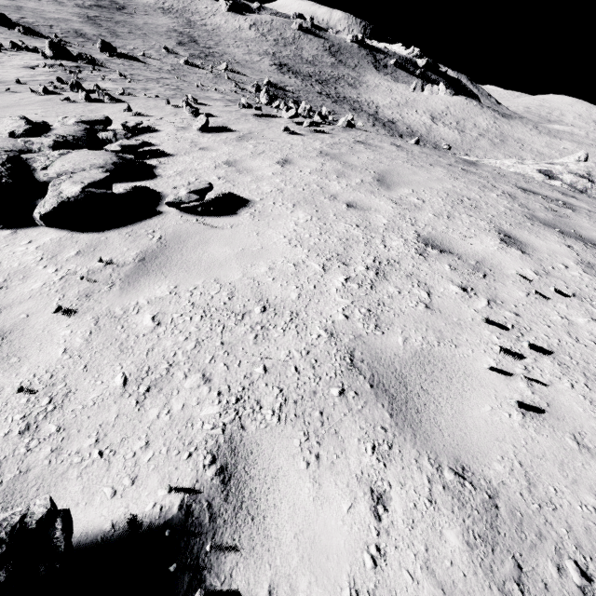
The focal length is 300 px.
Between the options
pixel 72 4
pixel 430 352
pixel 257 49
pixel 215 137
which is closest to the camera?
pixel 430 352

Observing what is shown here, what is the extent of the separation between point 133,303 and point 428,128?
217 feet

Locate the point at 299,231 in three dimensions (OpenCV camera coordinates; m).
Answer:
(0.02, -0.83, 3.70)

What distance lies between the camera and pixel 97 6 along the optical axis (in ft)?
198

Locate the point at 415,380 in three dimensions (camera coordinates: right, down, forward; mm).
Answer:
(795, 556, 2012)

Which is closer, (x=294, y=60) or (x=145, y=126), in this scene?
(x=145, y=126)

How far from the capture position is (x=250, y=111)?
11984mm

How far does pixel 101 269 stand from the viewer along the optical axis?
2.92 m

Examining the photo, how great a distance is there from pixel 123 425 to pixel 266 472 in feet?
2.89

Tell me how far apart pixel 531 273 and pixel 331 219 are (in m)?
2.31

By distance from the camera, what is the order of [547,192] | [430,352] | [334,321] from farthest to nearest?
[547,192], [334,321], [430,352]

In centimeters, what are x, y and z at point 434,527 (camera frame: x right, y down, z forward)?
(63, 106, 138)

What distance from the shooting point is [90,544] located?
1300mm

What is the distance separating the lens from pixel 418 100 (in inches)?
2662

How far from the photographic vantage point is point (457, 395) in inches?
76.0

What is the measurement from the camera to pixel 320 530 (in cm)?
136

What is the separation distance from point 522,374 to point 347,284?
148 cm

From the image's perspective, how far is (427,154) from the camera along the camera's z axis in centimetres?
789

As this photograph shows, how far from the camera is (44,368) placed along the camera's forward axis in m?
2.01

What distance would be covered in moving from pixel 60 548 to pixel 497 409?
89.7 inches

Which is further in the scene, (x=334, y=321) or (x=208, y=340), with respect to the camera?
(x=334, y=321)

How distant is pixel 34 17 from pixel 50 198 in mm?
61903

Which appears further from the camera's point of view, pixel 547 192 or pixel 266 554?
pixel 547 192
